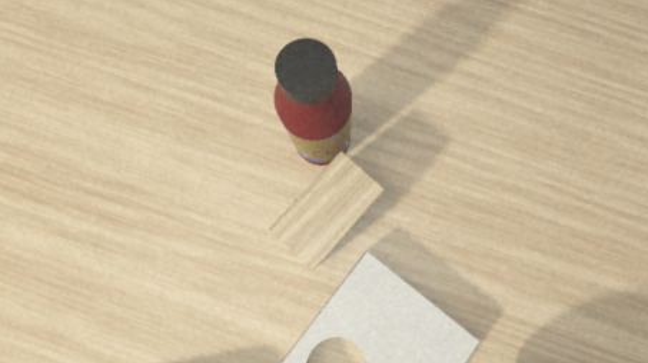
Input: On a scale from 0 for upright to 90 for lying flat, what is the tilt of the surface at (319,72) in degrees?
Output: 90°
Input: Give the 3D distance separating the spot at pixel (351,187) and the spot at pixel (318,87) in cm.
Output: 9.5 cm
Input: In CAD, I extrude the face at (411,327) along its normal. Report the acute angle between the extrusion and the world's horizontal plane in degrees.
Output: 90°
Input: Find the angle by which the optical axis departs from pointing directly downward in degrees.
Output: 9°
